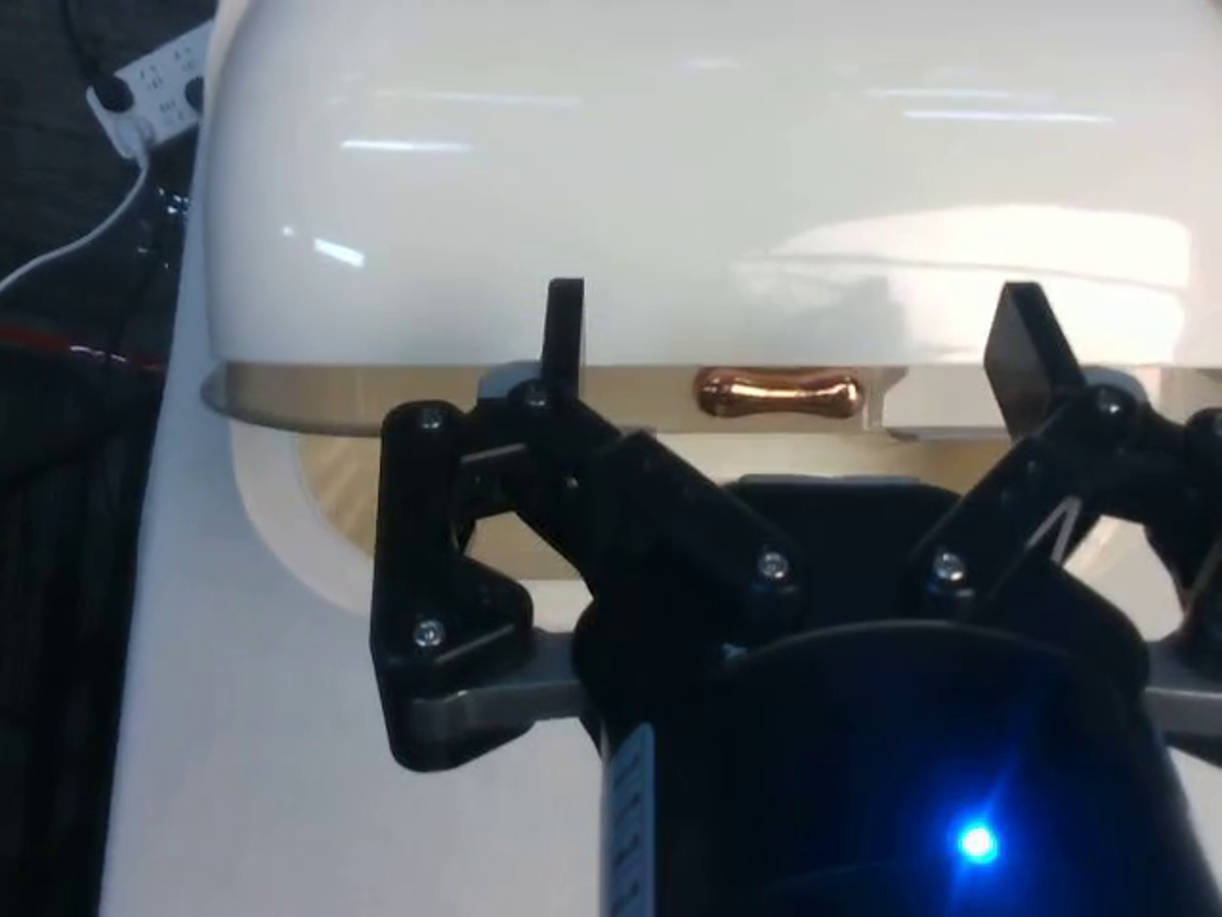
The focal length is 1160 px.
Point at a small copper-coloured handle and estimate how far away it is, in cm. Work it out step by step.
Location: (728, 390)
Endpoints: (695, 392), (863, 392)
Apparent size = 863 - 695 = 168 px
Actual size ≈ 4.3 cm
Depth = focal length × actual size / apparent size = 1160 × 4.3 / 168 = 29.7 cm
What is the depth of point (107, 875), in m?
0.621
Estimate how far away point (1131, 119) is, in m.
0.292
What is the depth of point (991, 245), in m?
0.292
